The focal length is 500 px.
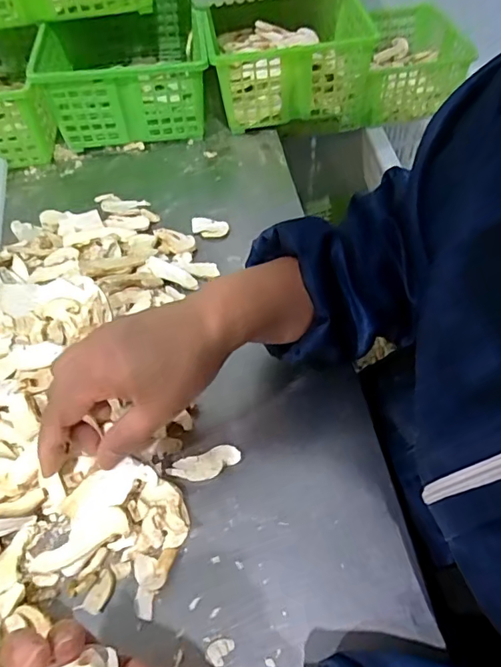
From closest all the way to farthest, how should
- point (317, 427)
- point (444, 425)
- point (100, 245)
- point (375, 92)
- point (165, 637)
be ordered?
point (444, 425), point (165, 637), point (317, 427), point (100, 245), point (375, 92)

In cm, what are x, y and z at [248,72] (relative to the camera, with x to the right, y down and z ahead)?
(-0.2, -33.5, 65.9)

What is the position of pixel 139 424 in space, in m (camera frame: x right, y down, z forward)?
(-0.074, 0.061, 0.329)

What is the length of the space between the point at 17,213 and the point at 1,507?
39.4 centimetres

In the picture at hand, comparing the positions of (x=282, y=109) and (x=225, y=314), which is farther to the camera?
(x=282, y=109)

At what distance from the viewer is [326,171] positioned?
1.151m

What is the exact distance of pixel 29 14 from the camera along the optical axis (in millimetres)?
703

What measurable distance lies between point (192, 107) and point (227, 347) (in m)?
0.451

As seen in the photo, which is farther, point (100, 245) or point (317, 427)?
point (100, 245)

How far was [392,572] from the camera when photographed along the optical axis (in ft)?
1.113

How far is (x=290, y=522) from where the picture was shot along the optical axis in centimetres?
36.1

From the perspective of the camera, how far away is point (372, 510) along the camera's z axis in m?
0.368

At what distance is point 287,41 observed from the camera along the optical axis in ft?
2.336

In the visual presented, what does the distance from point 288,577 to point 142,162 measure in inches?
21.88

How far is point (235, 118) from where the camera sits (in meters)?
0.692

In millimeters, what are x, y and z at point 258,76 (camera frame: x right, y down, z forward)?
(11, -329, 656)

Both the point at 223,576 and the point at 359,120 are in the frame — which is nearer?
the point at 223,576

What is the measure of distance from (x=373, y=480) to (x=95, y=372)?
224 millimetres

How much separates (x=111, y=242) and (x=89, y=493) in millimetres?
283

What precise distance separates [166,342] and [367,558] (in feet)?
0.686

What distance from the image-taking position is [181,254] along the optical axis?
0.545 meters

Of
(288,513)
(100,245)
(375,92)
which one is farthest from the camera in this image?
(375,92)

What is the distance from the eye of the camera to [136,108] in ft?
2.139
